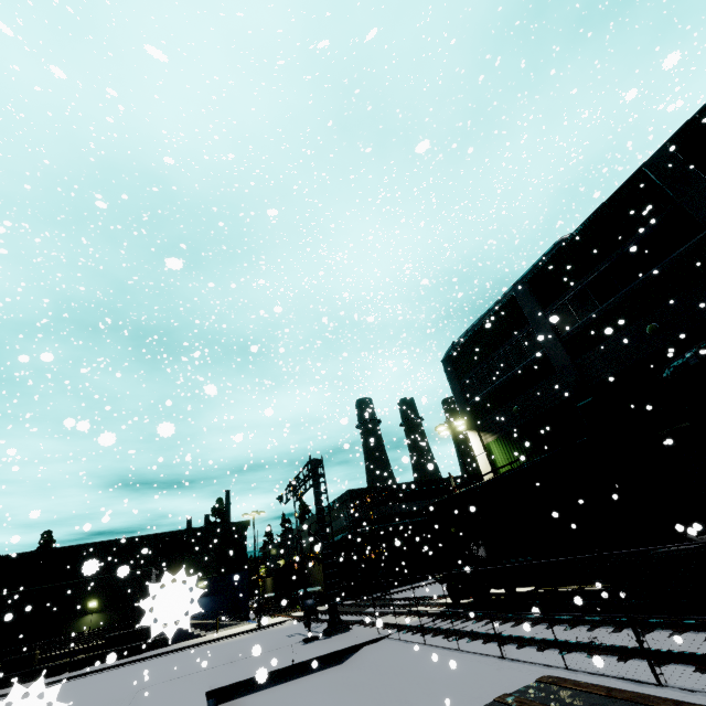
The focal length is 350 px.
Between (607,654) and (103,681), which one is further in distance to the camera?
(103,681)

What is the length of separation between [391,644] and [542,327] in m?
16.7

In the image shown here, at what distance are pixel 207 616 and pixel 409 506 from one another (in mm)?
26566

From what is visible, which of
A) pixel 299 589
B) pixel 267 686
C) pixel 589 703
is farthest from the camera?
pixel 299 589

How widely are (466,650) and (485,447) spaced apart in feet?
44.8

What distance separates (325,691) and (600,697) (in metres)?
11.3

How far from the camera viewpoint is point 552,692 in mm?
3832

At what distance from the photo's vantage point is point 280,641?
859 inches

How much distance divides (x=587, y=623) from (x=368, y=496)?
81.4 ft

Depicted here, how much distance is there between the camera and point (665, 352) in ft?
47.2

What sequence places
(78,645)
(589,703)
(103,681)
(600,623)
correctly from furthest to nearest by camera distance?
(78,645)
(103,681)
(600,623)
(589,703)

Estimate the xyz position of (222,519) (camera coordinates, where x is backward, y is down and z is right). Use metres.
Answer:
(-67.06, 31.54, -24.83)

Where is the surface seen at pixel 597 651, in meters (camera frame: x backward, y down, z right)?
(-8.05, 6.81, 5.58)

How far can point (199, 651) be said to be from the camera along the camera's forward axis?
25.5m

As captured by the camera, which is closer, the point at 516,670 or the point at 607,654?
the point at 607,654

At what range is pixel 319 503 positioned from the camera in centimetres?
2139

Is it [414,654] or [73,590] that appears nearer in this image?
[414,654]

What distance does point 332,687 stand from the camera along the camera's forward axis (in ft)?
37.8

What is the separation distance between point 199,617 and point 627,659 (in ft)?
154

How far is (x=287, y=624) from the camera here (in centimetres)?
2975

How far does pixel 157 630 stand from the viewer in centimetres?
89

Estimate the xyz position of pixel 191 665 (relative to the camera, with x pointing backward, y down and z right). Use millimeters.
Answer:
(-20203, 17899, -9249)

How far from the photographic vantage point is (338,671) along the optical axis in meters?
13.3
